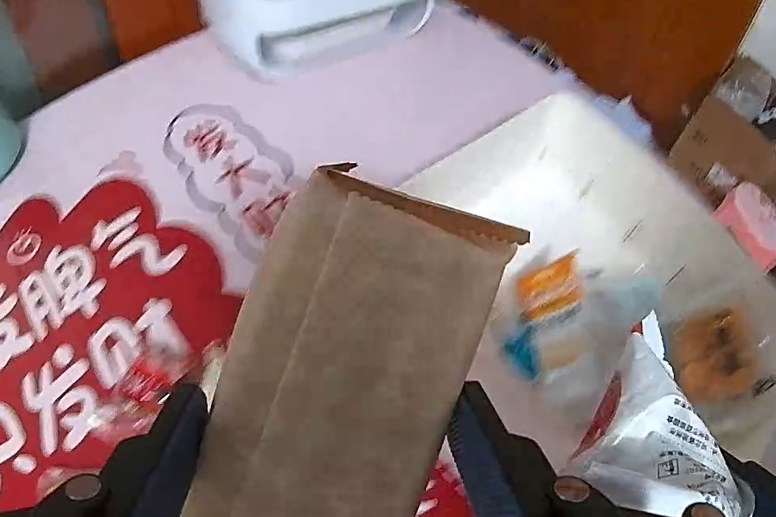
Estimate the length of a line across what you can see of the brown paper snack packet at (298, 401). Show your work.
Real span ≈ 5.4 cm
Opposite edges: (221, 369), (435, 458)
Span in pixels = sqrt((435 - 221)^2 + (458 - 369)^2) = 232 px
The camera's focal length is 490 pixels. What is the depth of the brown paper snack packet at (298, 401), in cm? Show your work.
Distance = focal length * real span / span in pixels = 490 * 5.4 / 232 = 11.4 cm
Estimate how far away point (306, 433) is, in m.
0.106
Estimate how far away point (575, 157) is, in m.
0.410
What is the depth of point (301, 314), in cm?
10.9
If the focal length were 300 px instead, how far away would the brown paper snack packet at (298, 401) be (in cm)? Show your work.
Distance = focal length * real span / span in pixels = 300 * 5.4 / 232 = 7.0 cm
